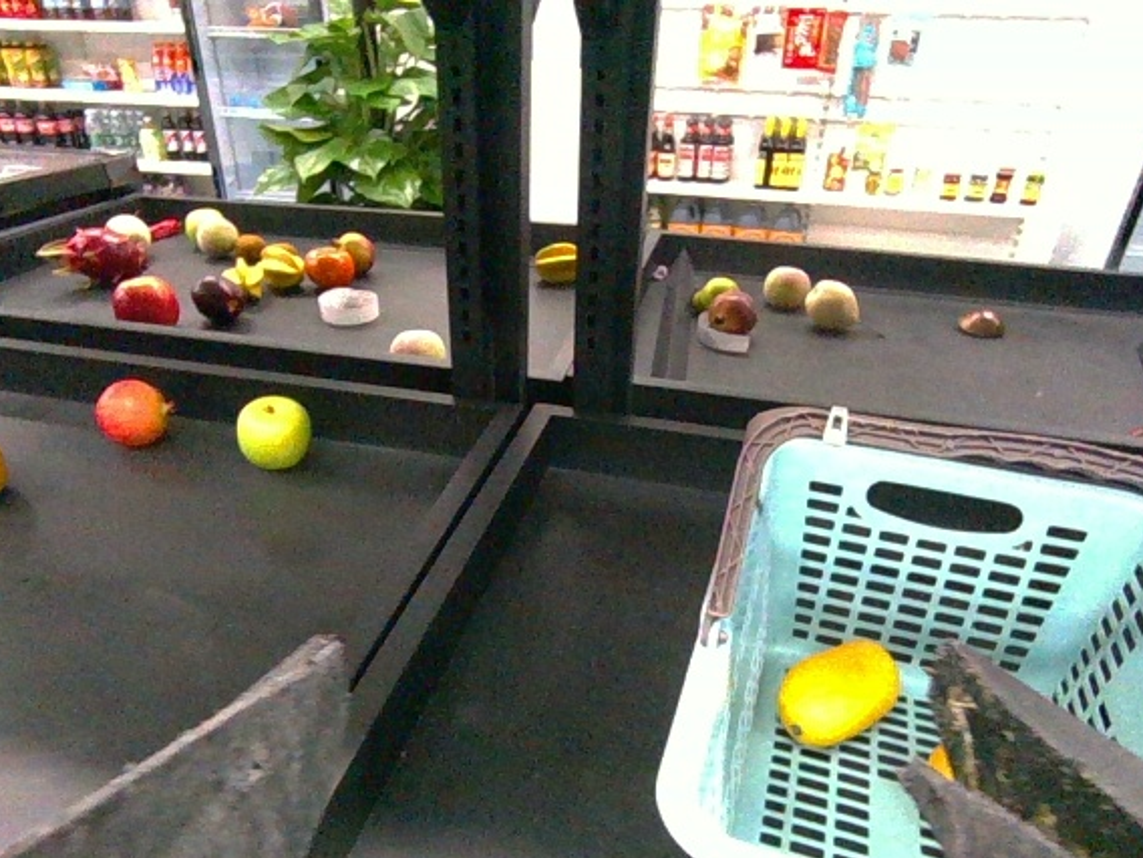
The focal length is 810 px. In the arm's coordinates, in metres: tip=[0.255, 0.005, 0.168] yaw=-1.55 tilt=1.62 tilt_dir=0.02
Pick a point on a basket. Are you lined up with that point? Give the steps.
Basket: at (693, 752)
Where the gripper would land if lowered straight down: below the picture
Offset right in the picture ≈ 0.060 m
Offset up in the picture ≈ 0.186 m
Picture right, in the arm's axes = (cos(yaw), sin(yaw)) = (cos(-1.55), sin(-1.55)) = (0.021, -1.000)
Picture up, in the arm's axes = (-sin(yaw), cos(yaw)) = (1.000, 0.021)
Move = offset right × picture right + offset up × picture up = 0.060 × (0.021, -1.000) + 0.186 × (1.000, 0.021) = (0.187, -0.056) m
Goal = tip + move = (0.255, 0.005) + (0.187, -0.056) = (0.442, -0.051) m
Distance to move = √(0.187² + (-0.056)²) = 0.195 m
Lined up (within 0.02 m)? 0.195 ≥ 0.02, so no
